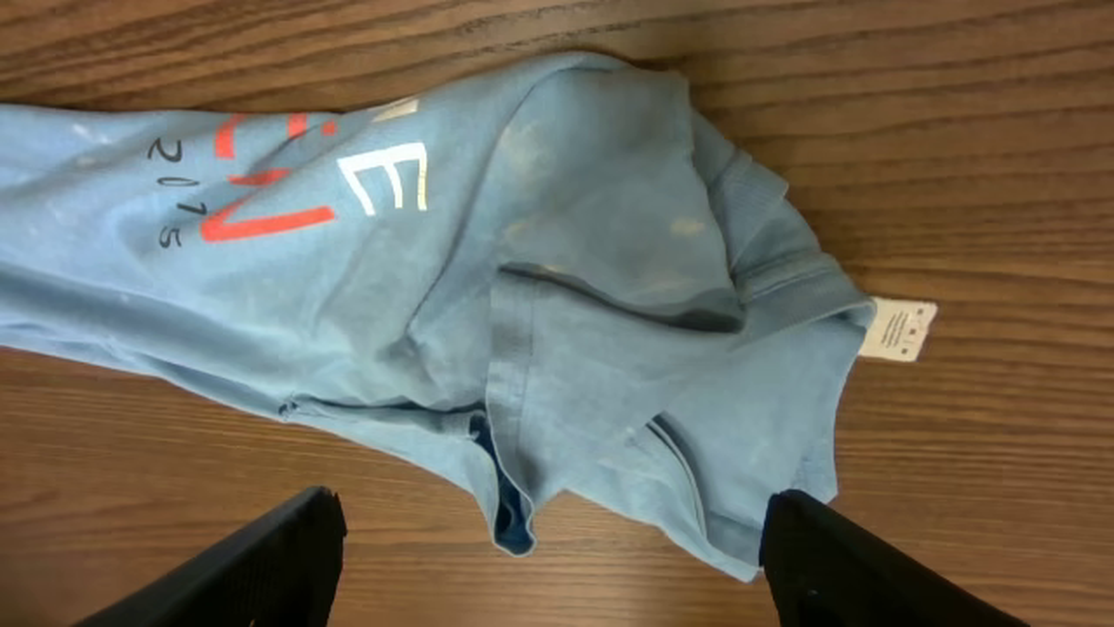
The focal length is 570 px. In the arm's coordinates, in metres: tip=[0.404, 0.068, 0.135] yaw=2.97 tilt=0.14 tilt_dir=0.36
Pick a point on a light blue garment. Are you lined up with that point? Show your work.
Light blue garment: at (484, 276)
Where the gripper would land: (595, 250)
Error right in the picture: about -0.043 m
Error up in the picture: about -0.017 m
Picture right, in the arm's axes = (cos(yaw), sin(yaw)) = (cos(2.97), sin(2.97)) = (-0.985, 0.171)
Picture up, in the arm's axes = (-sin(yaw), cos(yaw)) = (-0.171, -0.985)
Move = error right * picture right + error up * picture up = -0.043 * (-0.985, 0.171) + (-0.017) * (-0.171, -0.985) = (0.045, 0.009) m
Target = tip + move = (0.404, 0.068) + (0.045, 0.009) = (0.449, 0.077) m
Length of the move = sqrt(0.045^2 + 0.009^2) = 0.046 m
Lined up (within 0.02 m)? 0.046 >= 0.02, so no
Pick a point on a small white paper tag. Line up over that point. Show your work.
Small white paper tag: at (899, 328)
Where the gripper would land: (595, 250)
Error right in the picture: about 0.119 m
Error up in the picture: about -0.034 m
Picture right, in the arm's axes = (cos(yaw), sin(yaw)) = (cos(2.97), sin(2.97)) = (-0.985, 0.171)
Picture up, in the arm's axes = (-sin(yaw), cos(yaw)) = (-0.171, -0.985)
Move = error right * picture right + error up * picture up = 0.119 * (-0.985, 0.171) + (-0.034) * (-0.171, -0.985) = (-0.111, 0.054) m
Target = tip + move = (0.404, 0.068) + (-0.111, 0.054) = (0.293, 0.122) m
Length of the move = sqrt((-0.111)^2 + 0.054^2) = 0.123 m
Already lined up (within 0.02 m)? 0.123 >= 0.02, so no
